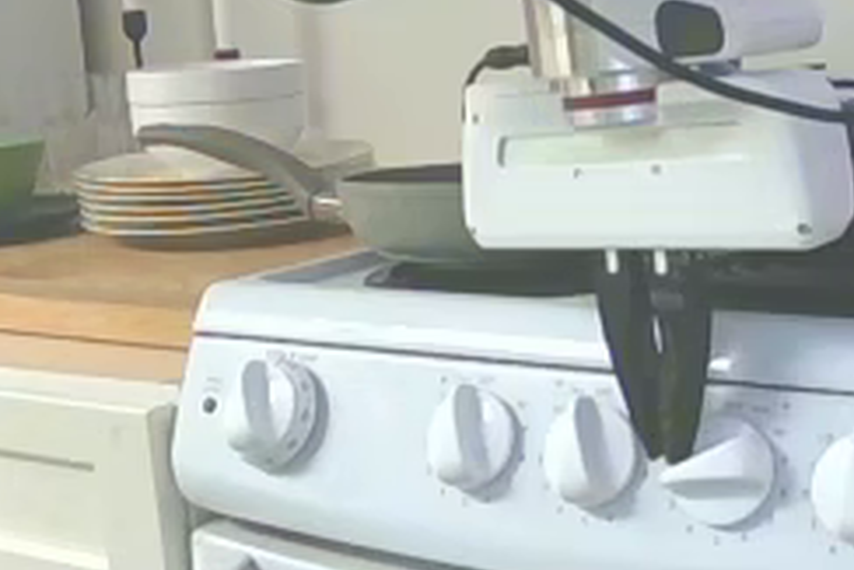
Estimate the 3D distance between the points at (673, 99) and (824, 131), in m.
0.06
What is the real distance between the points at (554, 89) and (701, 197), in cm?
9.2
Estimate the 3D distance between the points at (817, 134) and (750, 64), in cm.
3.9
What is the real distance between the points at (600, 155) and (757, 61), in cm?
9.6
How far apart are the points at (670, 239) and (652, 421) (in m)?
0.09
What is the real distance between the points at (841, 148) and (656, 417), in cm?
15.5
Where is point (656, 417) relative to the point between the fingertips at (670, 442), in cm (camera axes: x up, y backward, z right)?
1.2, 0.5, -0.6
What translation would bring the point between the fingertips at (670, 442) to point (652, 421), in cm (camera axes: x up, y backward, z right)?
1.1, 0.7, -0.8
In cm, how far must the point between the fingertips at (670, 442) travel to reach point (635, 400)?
2.6
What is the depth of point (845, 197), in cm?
56.9
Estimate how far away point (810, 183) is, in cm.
55.0
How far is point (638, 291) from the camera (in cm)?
62.6
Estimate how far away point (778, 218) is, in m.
0.56
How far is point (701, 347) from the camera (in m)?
0.63
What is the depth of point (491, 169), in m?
0.66
